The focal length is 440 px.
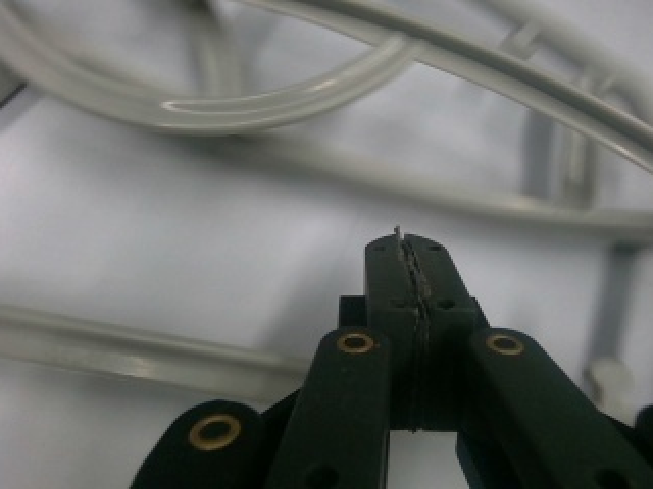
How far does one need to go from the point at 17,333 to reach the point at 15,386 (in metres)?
0.013

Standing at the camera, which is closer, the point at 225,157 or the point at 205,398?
the point at 205,398

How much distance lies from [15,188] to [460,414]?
0.128 meters

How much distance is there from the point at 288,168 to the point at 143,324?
0.060 m

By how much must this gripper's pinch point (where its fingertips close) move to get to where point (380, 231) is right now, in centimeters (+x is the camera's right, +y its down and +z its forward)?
(-0.3, -1.2, 2.0)

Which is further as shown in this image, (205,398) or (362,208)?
(362,208)

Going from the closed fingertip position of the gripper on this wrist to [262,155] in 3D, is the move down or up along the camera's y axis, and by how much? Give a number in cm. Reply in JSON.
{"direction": "up", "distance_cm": 3.5}

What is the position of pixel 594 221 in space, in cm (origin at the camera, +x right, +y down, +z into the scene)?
(8.1, -0.7, 12.7)

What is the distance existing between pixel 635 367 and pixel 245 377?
11.3 centimetres

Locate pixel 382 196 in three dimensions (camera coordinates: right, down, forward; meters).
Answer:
(0.017, -0.015, 0.136)

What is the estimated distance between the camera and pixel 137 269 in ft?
0.402

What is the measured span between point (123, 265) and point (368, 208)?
70mm

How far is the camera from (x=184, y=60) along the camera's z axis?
0.479 feet

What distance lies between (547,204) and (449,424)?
85mm

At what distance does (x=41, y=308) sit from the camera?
4.62 inches

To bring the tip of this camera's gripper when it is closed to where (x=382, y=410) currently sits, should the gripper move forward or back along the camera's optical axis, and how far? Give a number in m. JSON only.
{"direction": "back", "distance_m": 0.056}

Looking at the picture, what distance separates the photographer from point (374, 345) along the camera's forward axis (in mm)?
71

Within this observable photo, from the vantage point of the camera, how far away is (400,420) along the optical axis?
0.261 ft

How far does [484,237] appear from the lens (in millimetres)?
134

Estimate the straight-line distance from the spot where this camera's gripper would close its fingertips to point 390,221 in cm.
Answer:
2.6

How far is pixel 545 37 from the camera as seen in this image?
0.441 ft

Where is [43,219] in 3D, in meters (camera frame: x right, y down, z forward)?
(-0.076, -0.007, 0.125)

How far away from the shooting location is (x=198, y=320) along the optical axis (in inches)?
4.70

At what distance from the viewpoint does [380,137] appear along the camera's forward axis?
14.2 cm
